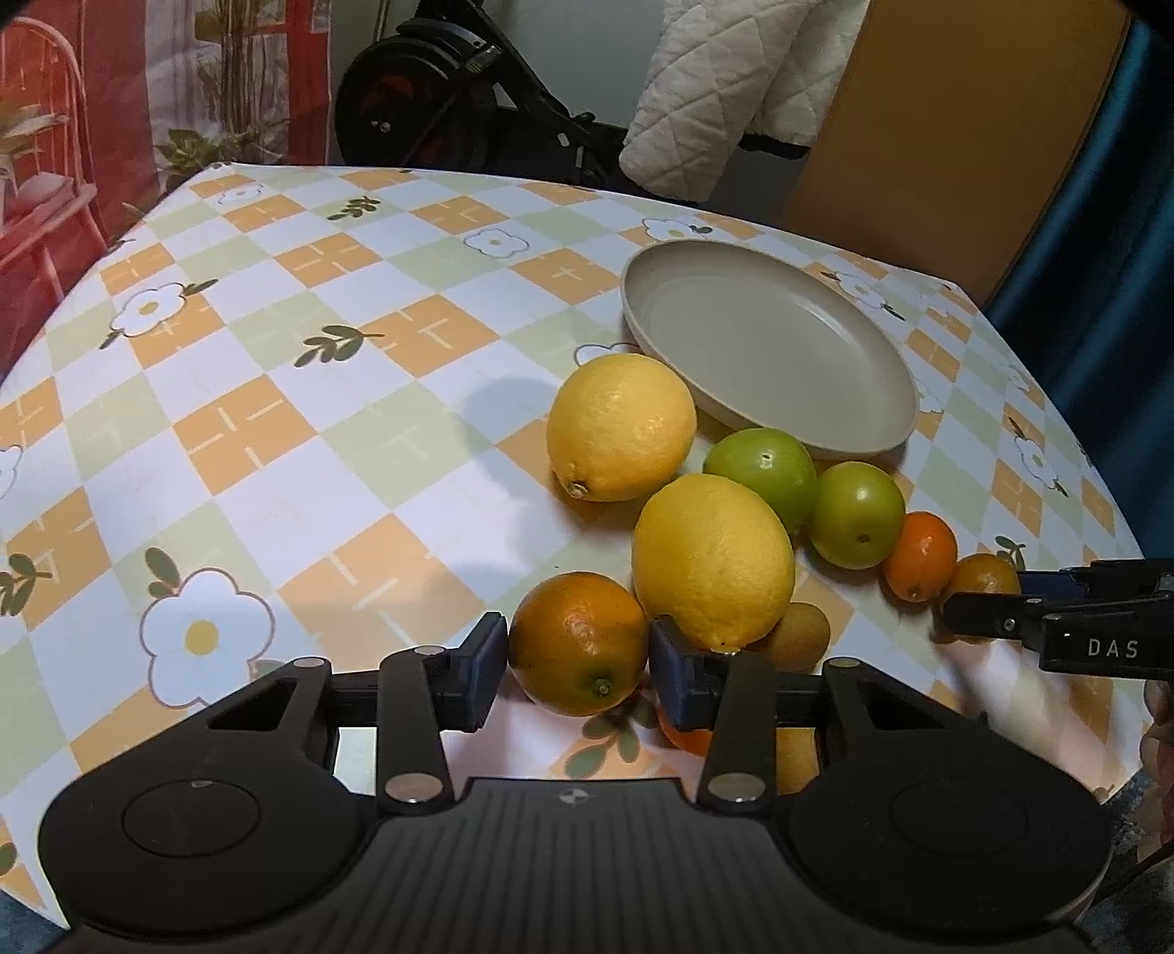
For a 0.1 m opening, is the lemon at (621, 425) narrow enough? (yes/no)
yes

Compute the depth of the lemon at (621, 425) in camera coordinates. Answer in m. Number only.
0.19

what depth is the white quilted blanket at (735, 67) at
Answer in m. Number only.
0.58

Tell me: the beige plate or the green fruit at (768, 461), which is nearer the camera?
green fruit

